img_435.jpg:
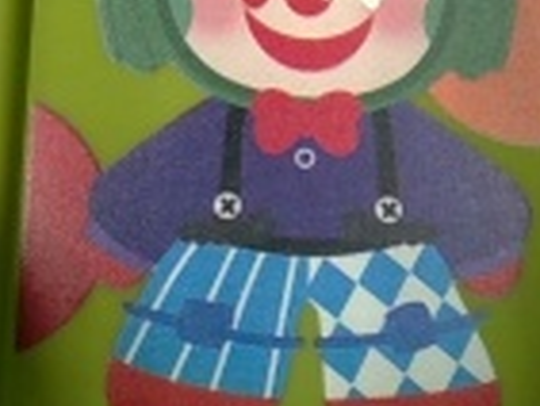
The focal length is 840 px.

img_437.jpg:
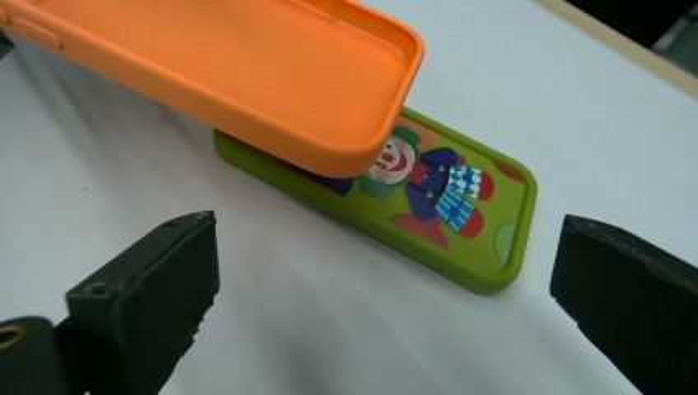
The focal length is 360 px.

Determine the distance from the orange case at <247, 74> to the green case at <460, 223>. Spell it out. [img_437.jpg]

Eleven centimetres

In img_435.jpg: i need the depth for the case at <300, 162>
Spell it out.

Eight centimetres

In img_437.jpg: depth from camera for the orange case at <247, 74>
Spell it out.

Eleven centimetres

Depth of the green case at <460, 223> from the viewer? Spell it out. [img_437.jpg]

Sixteen centimetres

